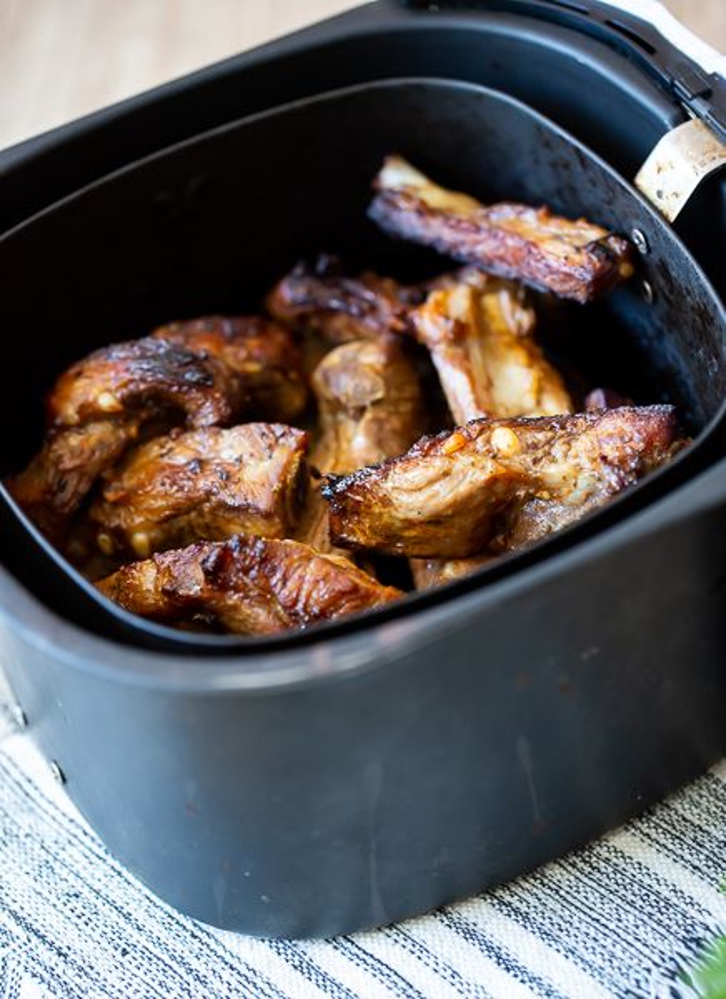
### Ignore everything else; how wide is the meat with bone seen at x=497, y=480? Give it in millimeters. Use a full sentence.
The breadth of the meat with bone seen at x=497, y=480 is about 33 mm.

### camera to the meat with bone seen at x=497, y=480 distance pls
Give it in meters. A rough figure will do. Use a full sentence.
The distance from the camera to the meat with bone seen at x=497, y=480 is 0.64 m.

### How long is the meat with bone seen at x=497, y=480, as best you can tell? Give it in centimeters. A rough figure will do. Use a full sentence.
The true length of the meat with bone seen at x=497, y=480, not its pixel size, is 10 cm.

